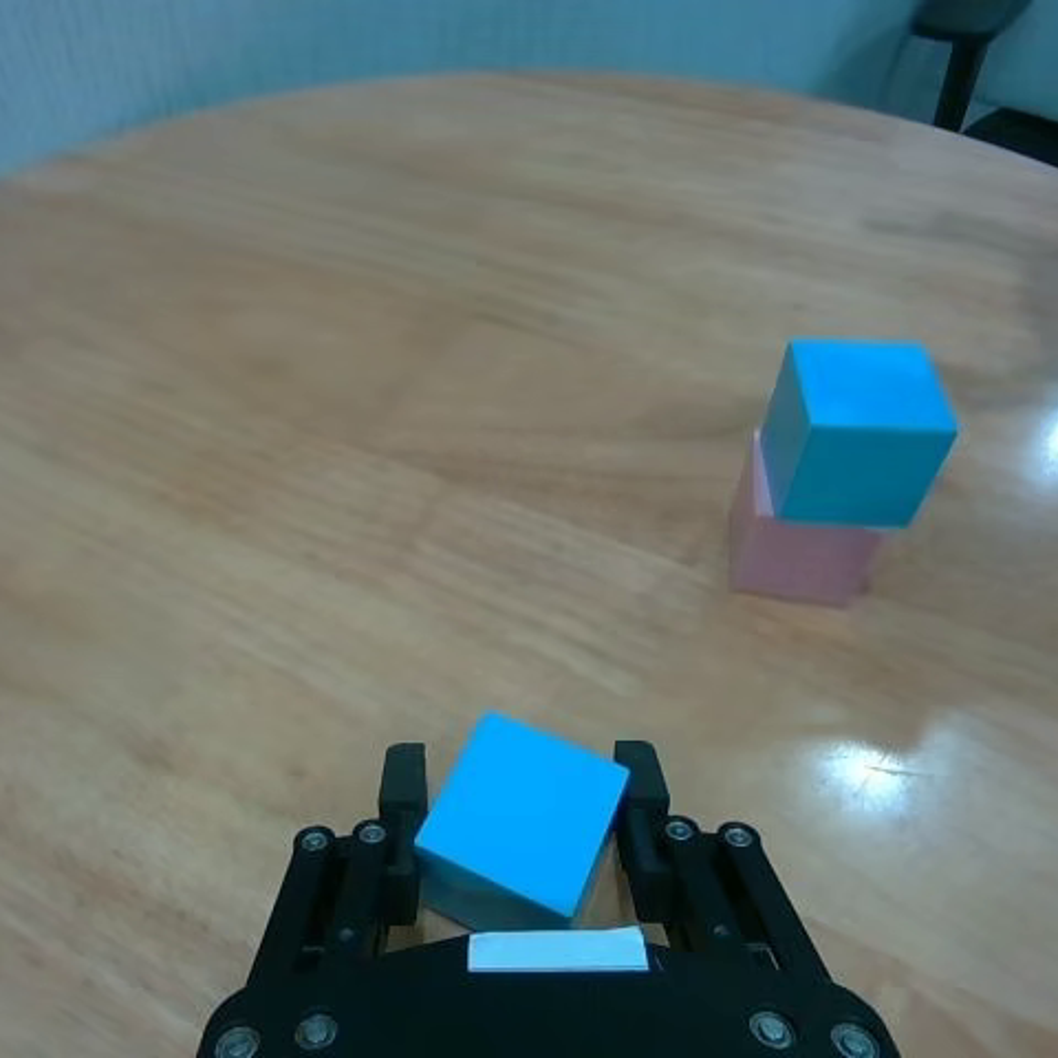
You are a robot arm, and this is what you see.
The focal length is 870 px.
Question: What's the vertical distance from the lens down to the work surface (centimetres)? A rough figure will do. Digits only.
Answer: 18

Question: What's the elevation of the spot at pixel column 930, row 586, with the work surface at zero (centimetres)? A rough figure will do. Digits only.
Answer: 0

